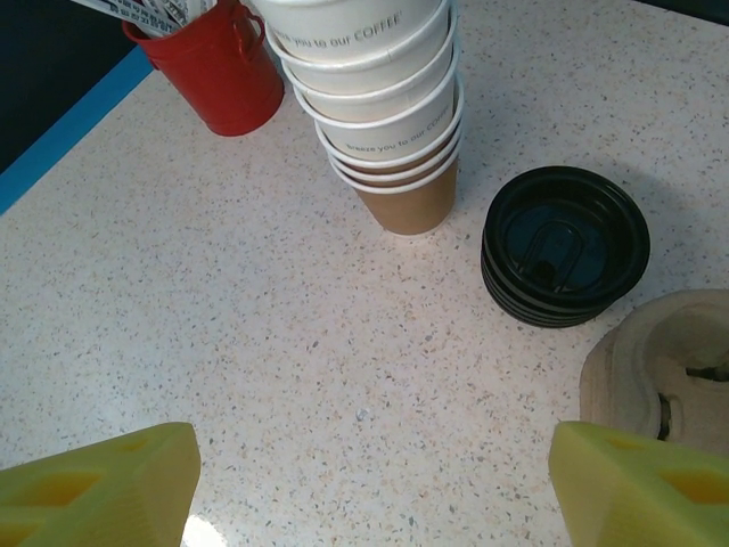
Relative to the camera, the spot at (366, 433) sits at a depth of 304 mm.
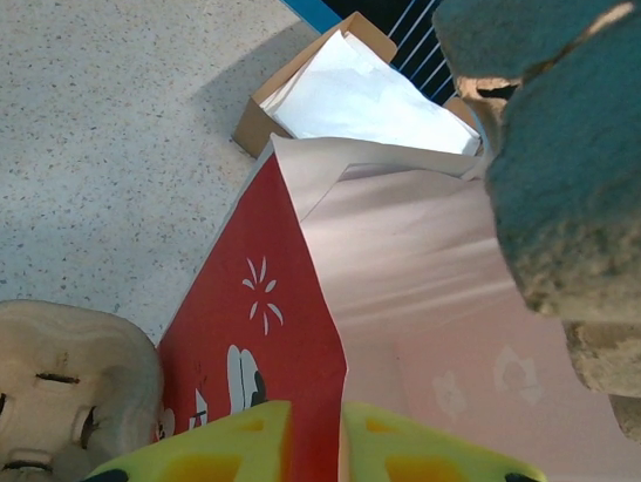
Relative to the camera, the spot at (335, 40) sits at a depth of 491 mm.
